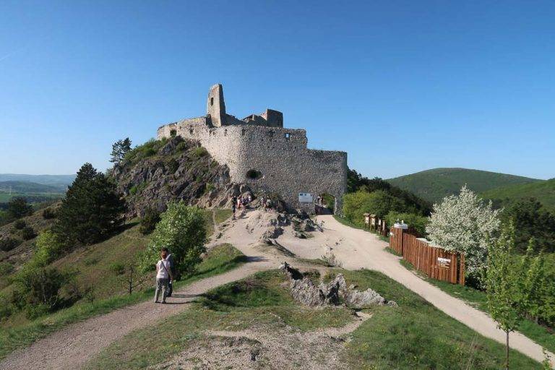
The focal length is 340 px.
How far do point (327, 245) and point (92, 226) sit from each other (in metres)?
26.0

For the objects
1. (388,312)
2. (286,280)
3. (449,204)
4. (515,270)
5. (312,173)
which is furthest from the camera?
(312,173)

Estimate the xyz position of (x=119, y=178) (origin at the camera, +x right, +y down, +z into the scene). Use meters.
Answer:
(-21.97, -0.96, 46.81)

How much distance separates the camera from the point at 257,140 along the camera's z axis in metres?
36.2

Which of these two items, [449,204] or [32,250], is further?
[32,250]

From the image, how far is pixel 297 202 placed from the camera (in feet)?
120

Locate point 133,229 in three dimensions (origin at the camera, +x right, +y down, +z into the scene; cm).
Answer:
(-1474, 455, 3441)

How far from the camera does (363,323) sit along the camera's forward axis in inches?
389

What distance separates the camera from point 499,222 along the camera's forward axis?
55.7 ft

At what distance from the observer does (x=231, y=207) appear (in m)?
33.2

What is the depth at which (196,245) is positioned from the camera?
15.8 metres

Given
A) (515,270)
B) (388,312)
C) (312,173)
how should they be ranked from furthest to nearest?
(312,173) > (388,312) > (515,270)

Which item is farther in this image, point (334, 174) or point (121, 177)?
point (121, 177)

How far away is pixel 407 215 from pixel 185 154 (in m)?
27.7

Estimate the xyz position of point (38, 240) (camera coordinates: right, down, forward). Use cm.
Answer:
(-2749, 636, 3872)

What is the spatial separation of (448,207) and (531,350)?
997 centimetres

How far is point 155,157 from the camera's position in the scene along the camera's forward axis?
44562mm

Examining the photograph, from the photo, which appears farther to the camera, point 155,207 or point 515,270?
point 155,207

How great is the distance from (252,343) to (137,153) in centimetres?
4724

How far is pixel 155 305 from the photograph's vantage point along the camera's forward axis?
11.2 metres

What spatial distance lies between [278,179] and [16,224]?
41167mm

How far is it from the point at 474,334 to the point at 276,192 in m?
26.9

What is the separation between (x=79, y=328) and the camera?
9.49 m
